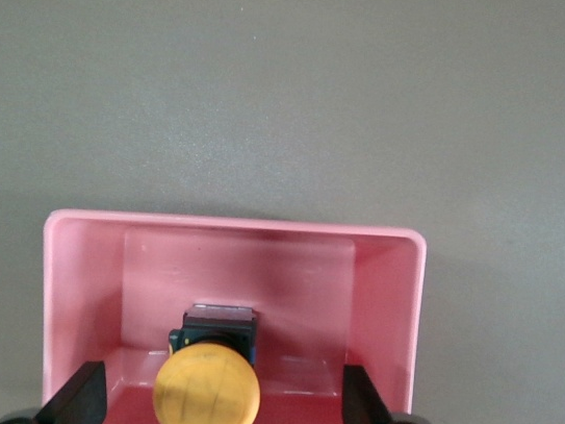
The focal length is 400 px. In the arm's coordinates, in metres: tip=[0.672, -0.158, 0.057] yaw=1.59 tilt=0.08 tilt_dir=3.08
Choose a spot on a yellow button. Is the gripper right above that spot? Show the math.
Yellow button: at (206, 397)
Going straight down, the gripper lands at: (227, 374)
Offset right in the picture ≈ -0.007 m
Offset up in the picture ≈ 0.000 m
Picture right, in the arm's axes = (cos(yaw), sin(yaw)) = (cos(1.59), sin(1.59)) = (-0.019, 1.000)
Picture up, in the arm's axes = (-sin(yaw), cos(yaw)) = (-1.000, -0.019)
Move = offset right × picture right + offset up × picture up = -0.007 × (-0.019, 1.000) + 0.000 × (-1.000, -0.019) = (0.000, -0.007) m
New position = tip + move = (0.672, -0.158) + (0.000, -0.007) = (0.672, -0.165) m
Distance to move = √(0.000² + (-0.007)²) = 0.007 m
Lined up (within 0.02 m)? 0.007 < 0.02, so yes
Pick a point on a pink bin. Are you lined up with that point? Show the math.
Pink bin: at (75, 289)
Going straight down, the gripper lands at: (227, 374)
Offset right in the picture ≈ -0.064 m
Offset up in the picture ≈ 0.035 m
Picture right, in the arm's axes = (cos(yaw), sin(yaw)) = (cos(1.59), sin(1.59)) = (-0.019, 1.000)
Picture up, in the arm's axes = (-sin(yaw), cos(yaw)) = (-1.000, -0.019)
Move = offset right × picture right + offset up × picture up = -0.064 × (-0.019, 1.000) + 0.035 × (-1.000, -0.019) = (-0.034, -0.065) m
New position = tip + move = (0.672, -0.158) + (-0.034, -0.065) = (0.638, -0.223) m
Distance to move = √((-0.034)² + (-0.065)²) = 0.073 m
Lined up (within 0.02 m)? 0.073 ≥ 0.02, so no
